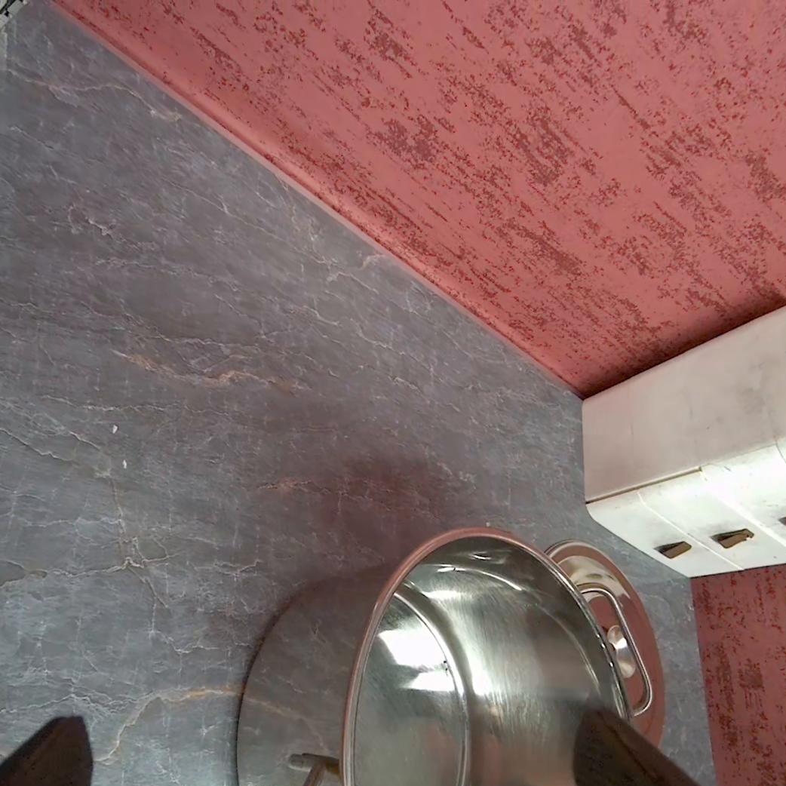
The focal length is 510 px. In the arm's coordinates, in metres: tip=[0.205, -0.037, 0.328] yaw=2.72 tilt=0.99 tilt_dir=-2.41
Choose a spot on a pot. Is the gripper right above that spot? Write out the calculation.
Pot: at (431, 670)
Spot straight below the gripper: (88, 696)
Gap right in the image ≈ 0.306 m
Gap up in the image ≈ 0.016 m
Image right, in the arm's axes = (cos(yaw), sin(yaw)) = (cos(2.72), sin(2.72)) = (-0.912, 0.409)
Image up, in the arm's axes = (-sin(yaw), cos(yaw)) = (-0.409, -0.912)
Move = gap right · image right + gap up · image up = 0.306 · (-0.912, 0.409) + 0.016 · (-0.409, -0.912) = (-0.286, 0.111) m
New position = tip + move = (0.205, -0.037) + (-0.286, 0.111) = (-0.081, 0.074) m
Distance to move = √((-0.286)² + 0.111²) = 0.307 m
Lined up (within 0.02 m)? 0.307 ≥ 0.02, so no
